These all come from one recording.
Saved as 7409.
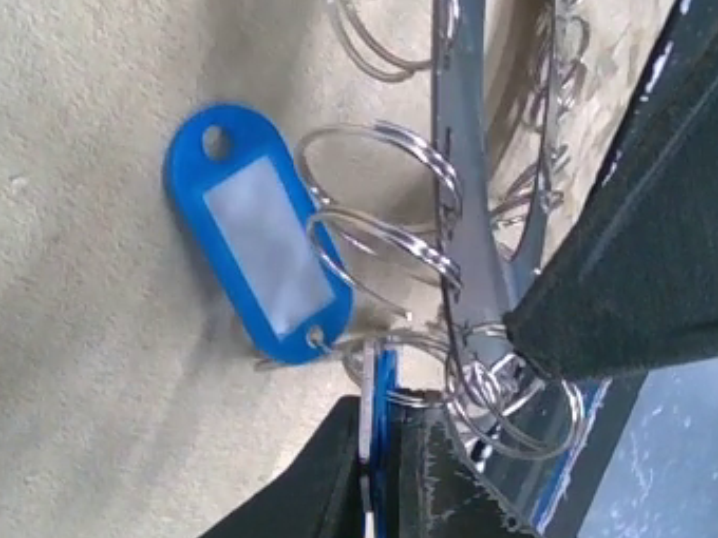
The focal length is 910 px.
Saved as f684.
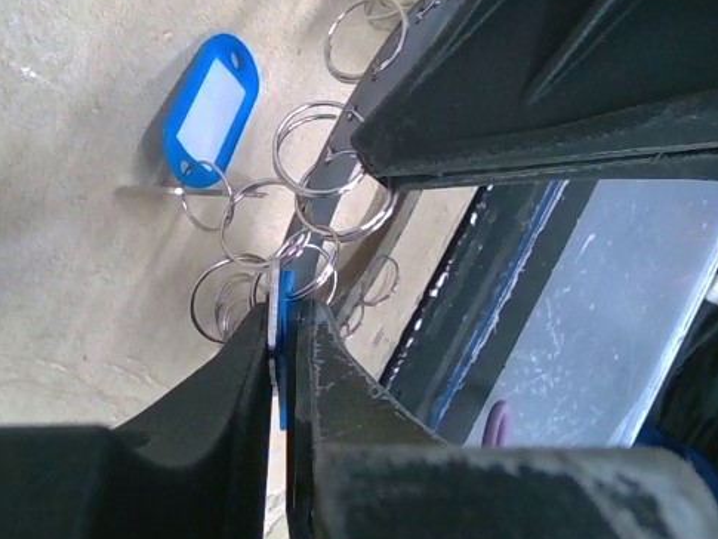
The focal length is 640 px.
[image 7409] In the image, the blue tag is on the left.
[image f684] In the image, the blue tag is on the left.
